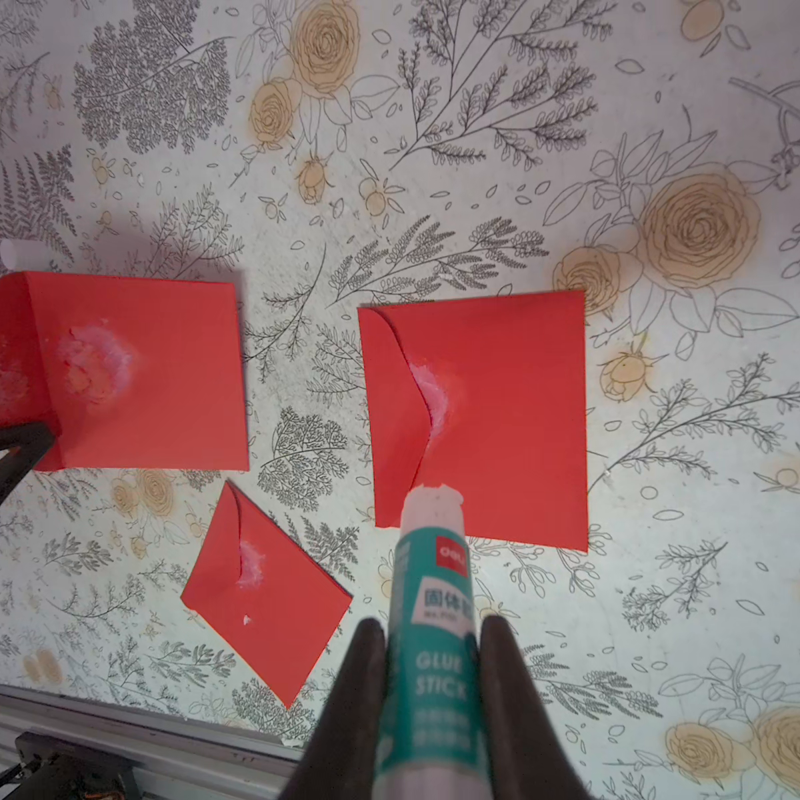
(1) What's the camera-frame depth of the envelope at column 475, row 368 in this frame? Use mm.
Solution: 206 mm
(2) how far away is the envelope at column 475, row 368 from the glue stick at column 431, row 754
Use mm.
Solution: 157 mm
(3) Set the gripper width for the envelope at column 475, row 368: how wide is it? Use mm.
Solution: 105 mm
